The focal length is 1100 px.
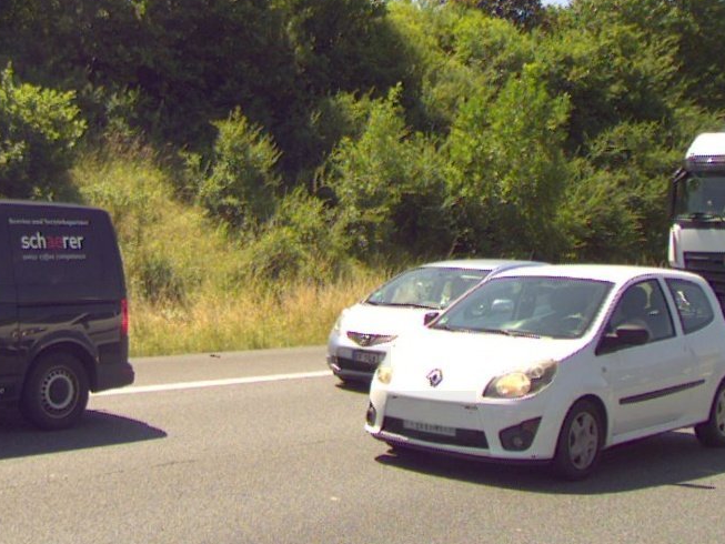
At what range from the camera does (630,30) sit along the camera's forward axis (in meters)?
42.4

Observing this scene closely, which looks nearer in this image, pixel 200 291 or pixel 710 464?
pixel 710 464

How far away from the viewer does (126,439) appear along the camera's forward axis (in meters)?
8.80

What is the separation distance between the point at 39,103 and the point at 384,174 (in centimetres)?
908

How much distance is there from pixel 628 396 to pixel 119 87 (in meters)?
23.3

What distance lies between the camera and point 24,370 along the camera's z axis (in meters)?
8.82

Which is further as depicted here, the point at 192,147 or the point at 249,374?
the point at 192,147

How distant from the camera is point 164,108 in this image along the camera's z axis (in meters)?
29.9

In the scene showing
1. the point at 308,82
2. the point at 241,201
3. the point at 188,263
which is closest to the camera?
the point at 188,263

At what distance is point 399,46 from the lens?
3851 centimetres

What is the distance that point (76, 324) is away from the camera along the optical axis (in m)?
9.20

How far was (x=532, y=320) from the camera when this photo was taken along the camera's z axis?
29.2 ft

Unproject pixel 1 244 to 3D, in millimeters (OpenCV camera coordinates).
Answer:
(-2950, -216, 8695)

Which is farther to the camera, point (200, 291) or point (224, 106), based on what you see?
point (224, 106)

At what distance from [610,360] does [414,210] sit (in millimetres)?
23215

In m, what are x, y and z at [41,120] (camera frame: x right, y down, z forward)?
(-6.47, -2.98, 21.62)

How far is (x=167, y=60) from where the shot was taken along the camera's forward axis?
97.0ft

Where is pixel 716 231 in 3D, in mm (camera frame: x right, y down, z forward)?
(5691, -657, 19871)

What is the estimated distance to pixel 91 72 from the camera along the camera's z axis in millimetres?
30552

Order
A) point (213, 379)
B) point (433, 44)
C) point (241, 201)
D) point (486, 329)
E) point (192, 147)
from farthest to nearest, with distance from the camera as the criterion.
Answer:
point (433, 44), point (192, 147), point (241, 201), point (213, 379), point (486, 329)

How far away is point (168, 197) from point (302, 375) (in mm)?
13616

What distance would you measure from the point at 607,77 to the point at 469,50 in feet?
16.9

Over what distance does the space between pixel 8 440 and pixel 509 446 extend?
3824 mm
